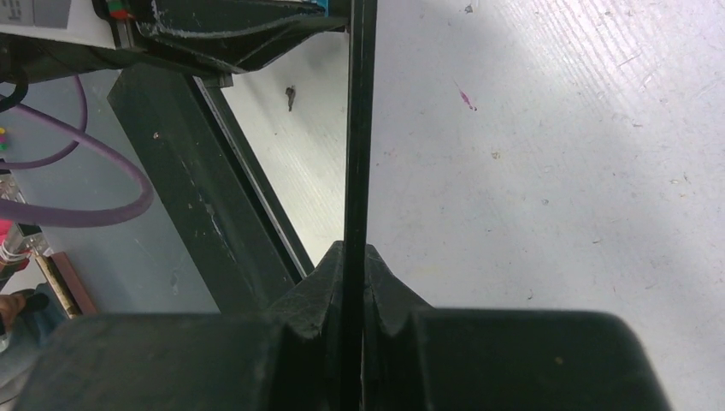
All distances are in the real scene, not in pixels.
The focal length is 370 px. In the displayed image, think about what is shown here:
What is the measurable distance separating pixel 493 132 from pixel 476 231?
2.77 inches

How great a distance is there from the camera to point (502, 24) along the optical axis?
0.22 meters

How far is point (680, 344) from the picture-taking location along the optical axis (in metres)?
0.22

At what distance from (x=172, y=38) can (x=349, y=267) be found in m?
0.15

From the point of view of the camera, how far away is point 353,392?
0.296 feet

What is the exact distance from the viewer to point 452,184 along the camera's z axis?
0.27m

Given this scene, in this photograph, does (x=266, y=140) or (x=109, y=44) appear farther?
(x=266, y=140)

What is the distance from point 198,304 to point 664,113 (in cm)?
48.3

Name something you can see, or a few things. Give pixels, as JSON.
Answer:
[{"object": "purple cable", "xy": [85, 217]}]

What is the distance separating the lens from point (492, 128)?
0.24 meters

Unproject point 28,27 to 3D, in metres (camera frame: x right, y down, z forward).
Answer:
(-0.122, -0.065, 0.136)

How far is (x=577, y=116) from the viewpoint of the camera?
0.22 meters

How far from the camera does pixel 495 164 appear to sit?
0.810 ft

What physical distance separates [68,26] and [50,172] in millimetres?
575

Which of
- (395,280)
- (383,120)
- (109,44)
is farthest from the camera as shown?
(383,120)

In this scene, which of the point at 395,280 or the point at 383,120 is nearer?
the point at 395,280

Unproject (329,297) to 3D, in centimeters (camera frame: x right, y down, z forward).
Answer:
(-0.7, 2.2, 9.0)

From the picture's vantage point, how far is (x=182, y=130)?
39.4 centimetres
